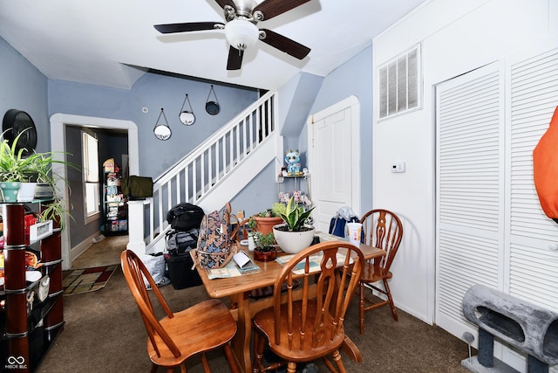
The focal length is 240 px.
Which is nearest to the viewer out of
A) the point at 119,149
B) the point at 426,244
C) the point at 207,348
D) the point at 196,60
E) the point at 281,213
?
the point at 207,348

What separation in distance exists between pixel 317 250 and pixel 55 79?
4530mm

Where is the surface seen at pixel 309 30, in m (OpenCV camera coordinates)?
(0.30, -1.54, 2.38)

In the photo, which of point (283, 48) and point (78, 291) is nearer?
point (283, 48)

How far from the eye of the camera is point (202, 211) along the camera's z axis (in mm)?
3139

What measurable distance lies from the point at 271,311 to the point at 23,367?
1.53m

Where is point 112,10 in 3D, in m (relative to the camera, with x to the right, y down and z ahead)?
(-1.45, -1.52, 2.09)

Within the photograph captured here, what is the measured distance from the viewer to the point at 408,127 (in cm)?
219

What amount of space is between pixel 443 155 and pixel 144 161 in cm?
429

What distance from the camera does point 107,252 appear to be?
4363 millimetres

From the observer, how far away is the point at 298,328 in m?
1.27

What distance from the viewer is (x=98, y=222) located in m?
5.50

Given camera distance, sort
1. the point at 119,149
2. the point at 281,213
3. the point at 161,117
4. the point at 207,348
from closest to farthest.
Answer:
1. the point at 207,348
2. the point at 281,213
3. the point at 161,117
4. the point at 119,149

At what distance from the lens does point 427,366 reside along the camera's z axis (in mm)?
1559

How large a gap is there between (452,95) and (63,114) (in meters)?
4.70

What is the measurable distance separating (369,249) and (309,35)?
2.15 meters

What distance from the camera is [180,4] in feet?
6.66

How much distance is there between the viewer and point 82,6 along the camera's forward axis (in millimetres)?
2029

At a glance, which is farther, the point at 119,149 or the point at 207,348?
the point at 119,149

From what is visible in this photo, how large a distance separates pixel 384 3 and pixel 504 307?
236 cm

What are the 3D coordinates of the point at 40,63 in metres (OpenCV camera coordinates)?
(-2.98, -1.54, 3.01)

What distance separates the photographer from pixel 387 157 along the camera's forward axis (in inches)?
94.4

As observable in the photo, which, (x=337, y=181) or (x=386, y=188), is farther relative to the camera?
(x=337, y=181)
